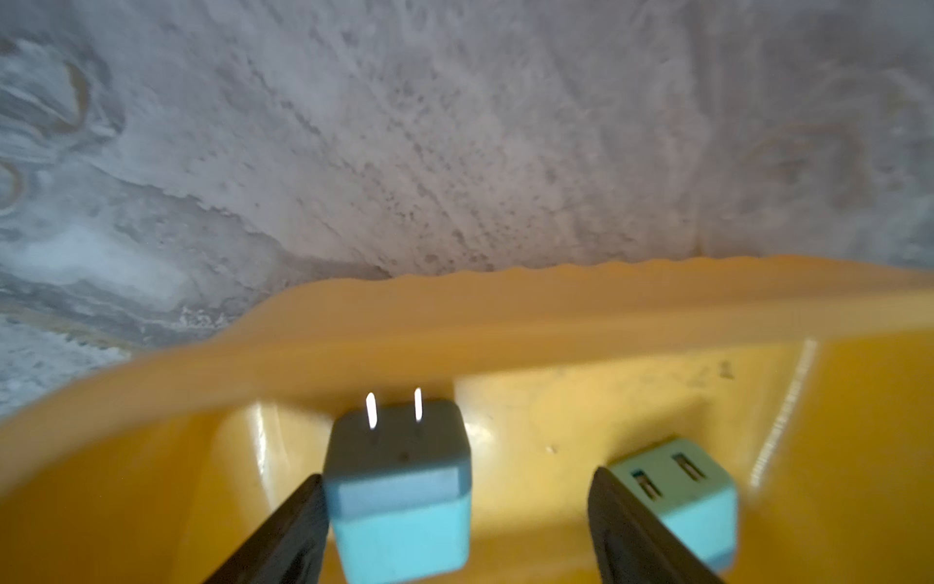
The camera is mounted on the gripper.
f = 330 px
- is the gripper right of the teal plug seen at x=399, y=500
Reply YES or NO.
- YES
